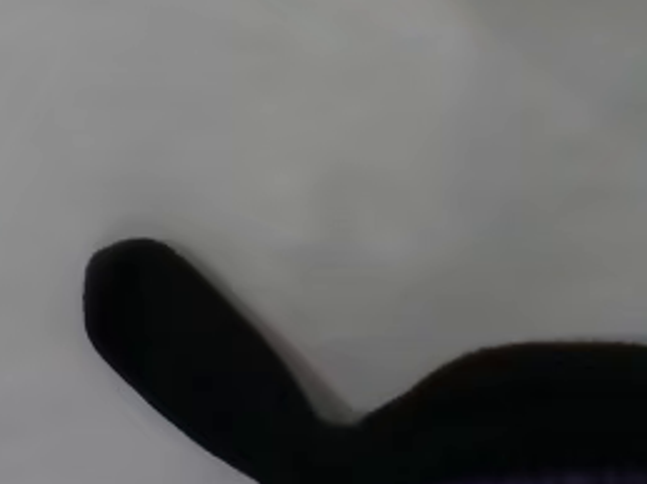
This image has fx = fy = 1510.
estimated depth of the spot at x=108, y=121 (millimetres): 235
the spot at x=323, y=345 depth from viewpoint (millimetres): 230
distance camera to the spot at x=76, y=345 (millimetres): 235
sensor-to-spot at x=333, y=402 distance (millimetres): 229
